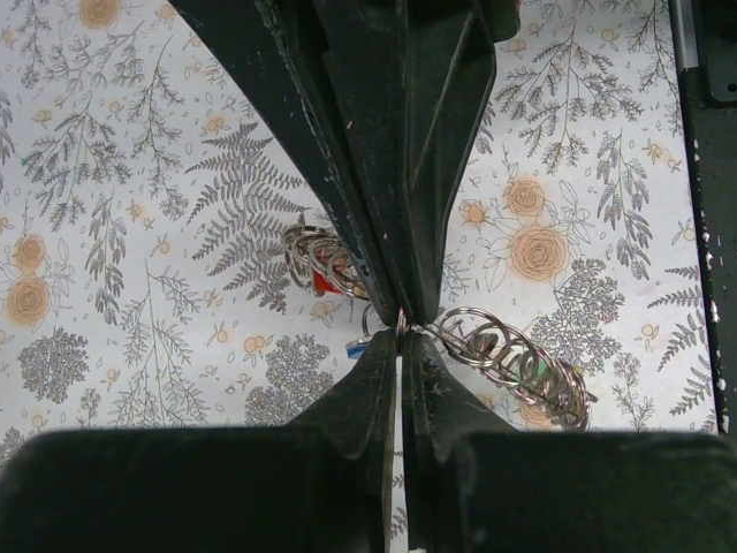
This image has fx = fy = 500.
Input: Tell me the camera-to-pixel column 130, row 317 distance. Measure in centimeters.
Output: about 40.9 centimeters
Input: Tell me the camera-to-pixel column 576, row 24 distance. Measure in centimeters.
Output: about 36.1 centimeters
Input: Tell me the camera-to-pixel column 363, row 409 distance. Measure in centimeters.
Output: about 8.5 centimeters
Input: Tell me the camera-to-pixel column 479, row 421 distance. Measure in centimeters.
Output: about 7.9 centimeters
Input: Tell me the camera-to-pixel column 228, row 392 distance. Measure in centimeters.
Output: about 38.2 centimeters
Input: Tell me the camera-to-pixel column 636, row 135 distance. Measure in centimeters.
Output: about 34.0 centimeters
